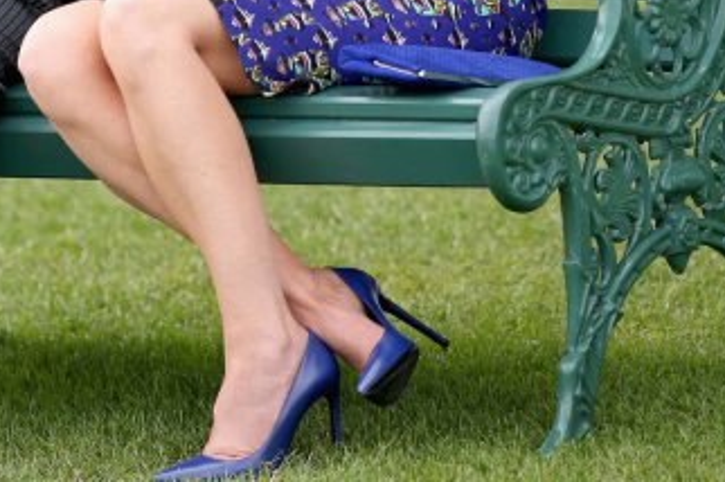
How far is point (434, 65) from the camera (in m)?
7.777
